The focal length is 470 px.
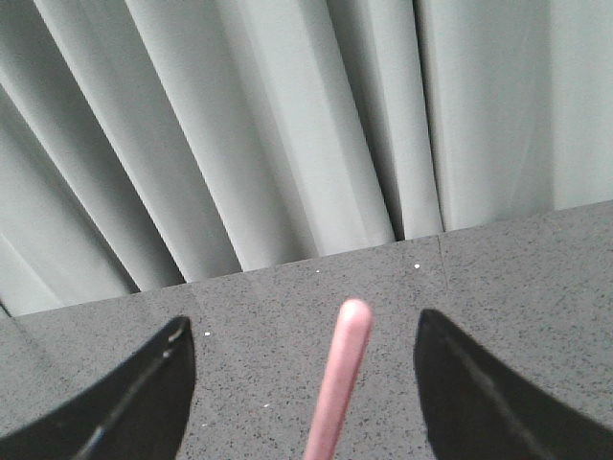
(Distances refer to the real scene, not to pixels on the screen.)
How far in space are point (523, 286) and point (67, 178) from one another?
0.480m

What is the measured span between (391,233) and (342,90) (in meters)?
0.170

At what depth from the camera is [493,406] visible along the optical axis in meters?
0.073

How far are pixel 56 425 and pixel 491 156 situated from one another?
0.469 metres

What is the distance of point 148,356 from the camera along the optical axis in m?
0.091

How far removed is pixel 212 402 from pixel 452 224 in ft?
0.975

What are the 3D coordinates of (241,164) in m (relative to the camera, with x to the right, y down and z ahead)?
(-0.068, -0.060, 0.520)

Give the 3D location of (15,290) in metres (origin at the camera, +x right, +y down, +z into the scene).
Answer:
(-0.391, 0.098, 0.647)

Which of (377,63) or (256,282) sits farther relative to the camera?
(256,282)

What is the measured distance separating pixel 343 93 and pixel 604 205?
277mm

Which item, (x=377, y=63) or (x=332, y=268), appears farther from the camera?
(x=332, y=268)

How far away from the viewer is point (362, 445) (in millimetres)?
322

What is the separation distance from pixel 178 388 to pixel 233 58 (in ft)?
1.442

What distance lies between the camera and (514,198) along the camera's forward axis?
501 millimetres

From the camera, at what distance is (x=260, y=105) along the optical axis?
19.72 inches

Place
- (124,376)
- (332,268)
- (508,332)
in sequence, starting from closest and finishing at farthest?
1. (124,376)
2. (508,332)
3. (332,268)

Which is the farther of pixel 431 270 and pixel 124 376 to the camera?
pixel 431 270

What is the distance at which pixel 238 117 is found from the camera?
1.658ft

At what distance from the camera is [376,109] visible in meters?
0.466

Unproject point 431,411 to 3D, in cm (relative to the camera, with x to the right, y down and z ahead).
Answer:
(2.8, 4.1, 10.2)

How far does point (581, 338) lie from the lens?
33.9cm

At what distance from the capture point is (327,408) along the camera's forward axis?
0.385ft

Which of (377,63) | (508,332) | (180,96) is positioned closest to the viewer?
(508,332)
